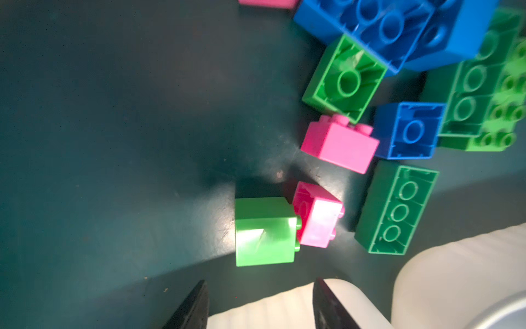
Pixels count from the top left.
Q1. If a crop box centered on the small pink brick @ column 342, row 144 were slid until it was centered on the small blue brick @ column 452, row 38, would it slide right or left?
(A) left
(B) right
A1. (B) right

Q2. With y measured upward from the image's bottom edge, which of the small pink brick @ column 342, row 144 or the small blue brick @ column 452, row 38 comes first when sorting by y descending?
(A) the small pink brick
(B) the small blue brick
A2. (B) the small blue brick

Q3. Suppose the image were accidentally flipped horizontally. Would the small pink brick @ column 342, row 144 then show up to the left or right of the small blue brick @ column 452, row 38?
(A) left
(B) right
A3. (B) right

